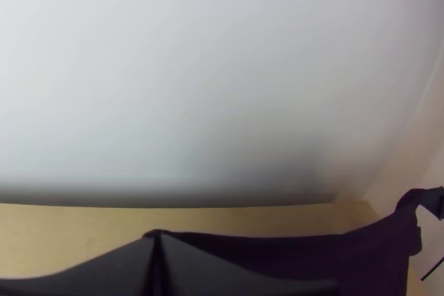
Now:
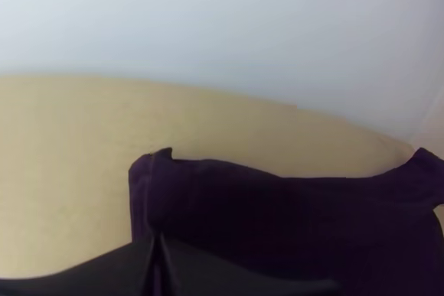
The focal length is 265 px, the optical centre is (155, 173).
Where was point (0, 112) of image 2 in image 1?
out of view
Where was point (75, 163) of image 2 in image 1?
out of view
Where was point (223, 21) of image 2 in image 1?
[178, 135]
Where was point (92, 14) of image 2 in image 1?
[55, 135]
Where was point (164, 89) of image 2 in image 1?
[123, 217]
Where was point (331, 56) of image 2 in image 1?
[284, 146]
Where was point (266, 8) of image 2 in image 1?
[219, 117]
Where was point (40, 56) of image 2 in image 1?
[12, 169]
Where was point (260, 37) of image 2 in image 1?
[214, 143]
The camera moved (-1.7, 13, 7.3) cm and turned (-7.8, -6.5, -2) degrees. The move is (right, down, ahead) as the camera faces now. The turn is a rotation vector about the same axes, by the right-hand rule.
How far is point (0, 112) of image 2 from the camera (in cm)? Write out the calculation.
In image 1: out of view, so can't triangulate
Depth ≈ 26.6 cm
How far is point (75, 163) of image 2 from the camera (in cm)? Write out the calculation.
In image 1: out of view, so can't triangulate
Depth ≈ 23.7 cm
